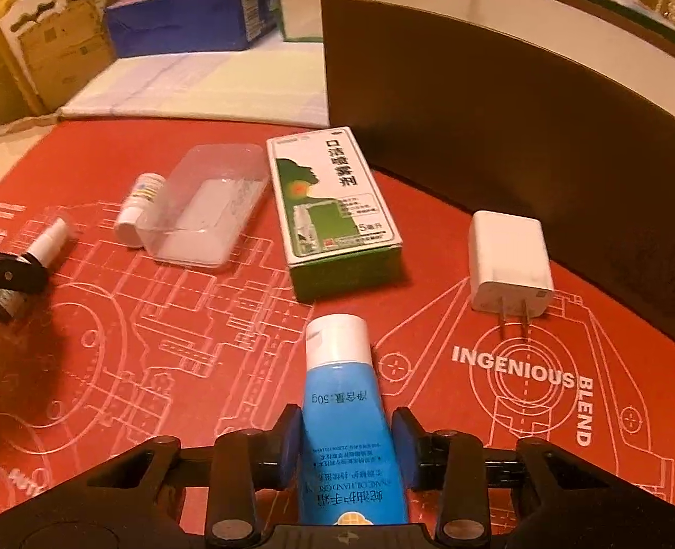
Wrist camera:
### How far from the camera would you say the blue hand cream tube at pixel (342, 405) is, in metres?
That's 0.127 m.

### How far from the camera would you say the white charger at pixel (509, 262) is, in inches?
The depth is 7.3 in.

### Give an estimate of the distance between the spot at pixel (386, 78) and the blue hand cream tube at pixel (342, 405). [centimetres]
18.0 cm or so.

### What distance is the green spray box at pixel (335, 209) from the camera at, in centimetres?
Maybe 20.3 cm.

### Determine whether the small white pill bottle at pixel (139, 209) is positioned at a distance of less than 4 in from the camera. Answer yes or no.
No

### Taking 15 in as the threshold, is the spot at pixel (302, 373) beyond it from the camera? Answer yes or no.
No

